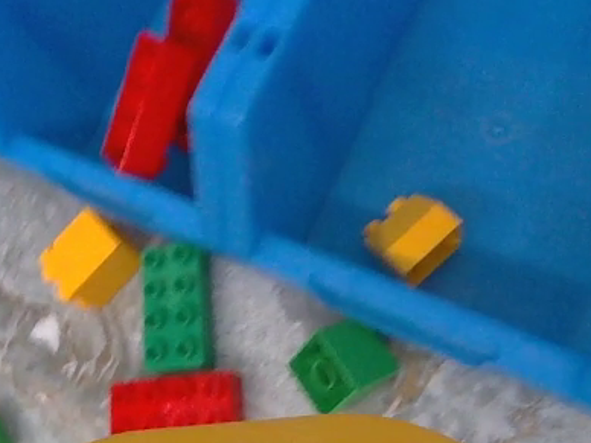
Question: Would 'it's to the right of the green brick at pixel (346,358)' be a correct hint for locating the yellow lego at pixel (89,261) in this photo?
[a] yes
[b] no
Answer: b

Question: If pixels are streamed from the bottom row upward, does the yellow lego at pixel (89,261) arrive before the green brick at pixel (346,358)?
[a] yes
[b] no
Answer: b

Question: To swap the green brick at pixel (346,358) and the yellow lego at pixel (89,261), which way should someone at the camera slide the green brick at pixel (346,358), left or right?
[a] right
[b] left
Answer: b

